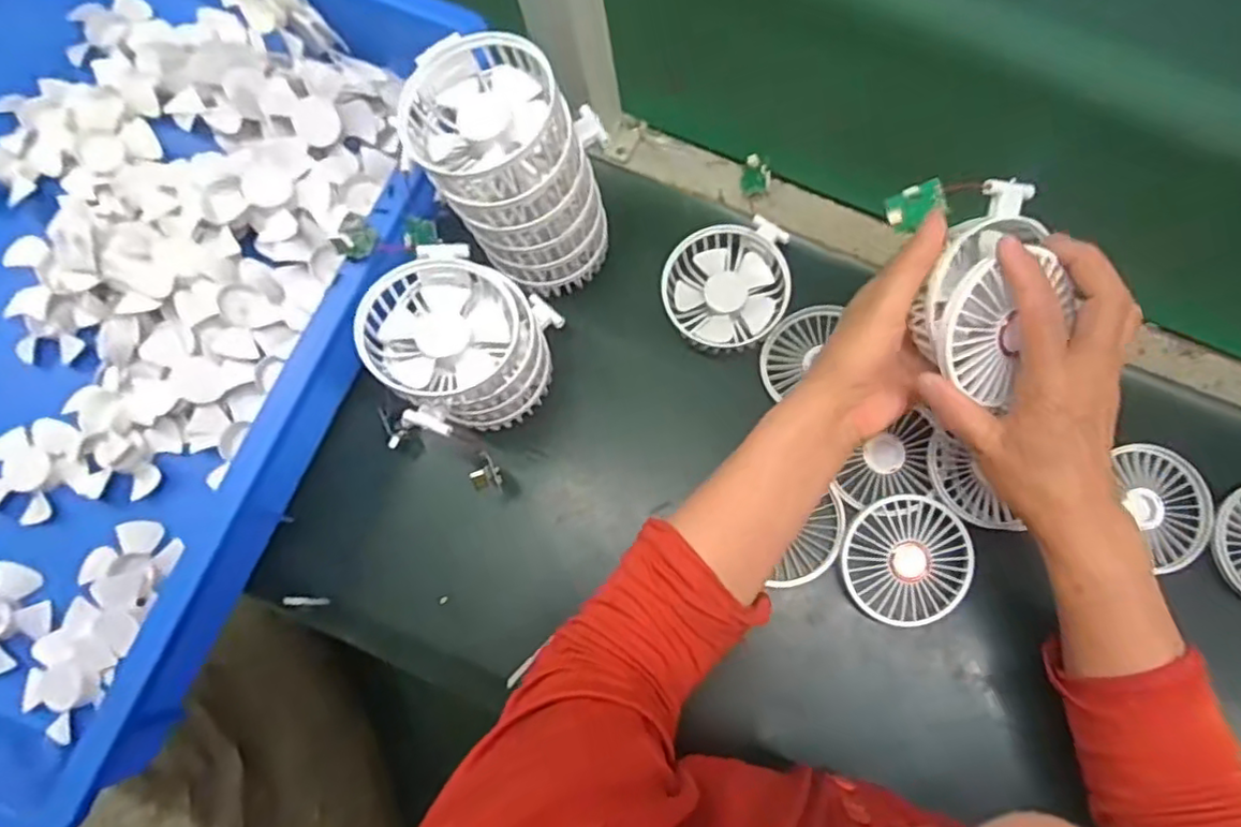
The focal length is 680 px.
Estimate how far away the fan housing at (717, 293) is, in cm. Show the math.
Opposite edges: (725, 224), (725, 352)
Real size ≈ 9.5 cm
Size in the image = 352 - 224 = 128 px
Depth = focal length * real size / size in the image = 680 * 9.5 / 128 = 50.5 cm
